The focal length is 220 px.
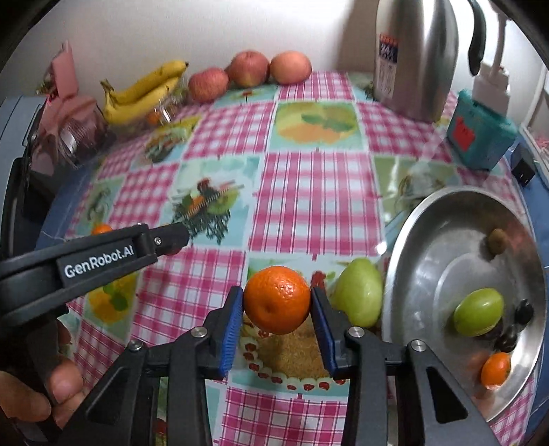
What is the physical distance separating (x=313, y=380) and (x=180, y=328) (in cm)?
12.8

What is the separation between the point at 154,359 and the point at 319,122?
0.293 m

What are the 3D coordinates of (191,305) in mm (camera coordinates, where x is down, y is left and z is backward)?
(76, 78, -180)

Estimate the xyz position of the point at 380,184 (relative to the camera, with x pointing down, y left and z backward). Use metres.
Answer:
(-0.041, -0.110, -0.202)

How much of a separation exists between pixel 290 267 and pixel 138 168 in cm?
29.8

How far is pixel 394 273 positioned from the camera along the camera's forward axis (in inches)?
5.13

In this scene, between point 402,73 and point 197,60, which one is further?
point 197,60

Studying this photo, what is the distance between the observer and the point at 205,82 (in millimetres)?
315

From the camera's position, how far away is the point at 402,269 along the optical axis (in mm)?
139

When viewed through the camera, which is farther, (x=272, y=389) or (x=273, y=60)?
(x=273, y=60)

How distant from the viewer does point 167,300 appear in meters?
0.186

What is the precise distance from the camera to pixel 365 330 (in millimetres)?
74

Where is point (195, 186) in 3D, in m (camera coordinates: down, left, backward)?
(-0.046, 0.096, -0.249)

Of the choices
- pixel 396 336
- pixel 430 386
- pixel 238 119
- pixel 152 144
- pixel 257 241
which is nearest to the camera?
pixel 430 386

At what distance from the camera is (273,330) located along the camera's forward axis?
0.356 ft

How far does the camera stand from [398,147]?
22.0cm

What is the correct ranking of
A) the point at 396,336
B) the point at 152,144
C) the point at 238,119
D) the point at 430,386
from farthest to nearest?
the point at 152,144
the point at 238,119
the point at 396,336
the point at 430,386

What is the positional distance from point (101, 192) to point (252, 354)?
1.263ft

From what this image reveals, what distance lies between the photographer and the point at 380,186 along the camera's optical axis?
200 mm

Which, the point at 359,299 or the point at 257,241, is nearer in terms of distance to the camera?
the point at 359,299

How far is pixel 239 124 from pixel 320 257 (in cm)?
22.3

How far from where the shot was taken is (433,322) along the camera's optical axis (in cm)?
13.1

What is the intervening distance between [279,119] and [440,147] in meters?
0.227
